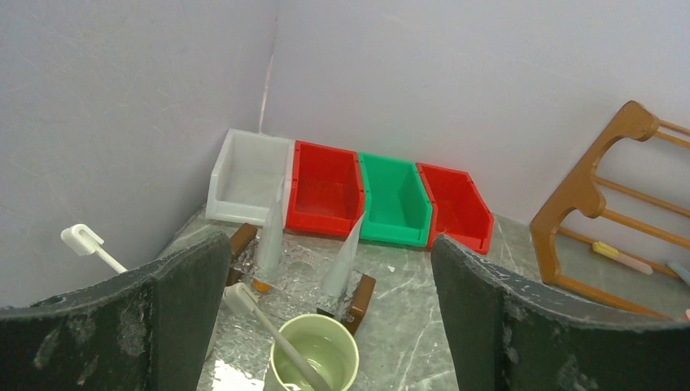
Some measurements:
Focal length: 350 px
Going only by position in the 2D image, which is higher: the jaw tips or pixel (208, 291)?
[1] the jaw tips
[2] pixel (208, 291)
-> 1
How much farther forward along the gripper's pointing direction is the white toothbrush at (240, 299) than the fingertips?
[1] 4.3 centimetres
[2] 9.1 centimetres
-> 1
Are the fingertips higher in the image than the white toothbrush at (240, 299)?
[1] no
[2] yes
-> 2
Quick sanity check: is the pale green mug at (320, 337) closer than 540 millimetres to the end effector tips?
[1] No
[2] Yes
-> 2
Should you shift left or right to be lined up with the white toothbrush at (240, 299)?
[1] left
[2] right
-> 1
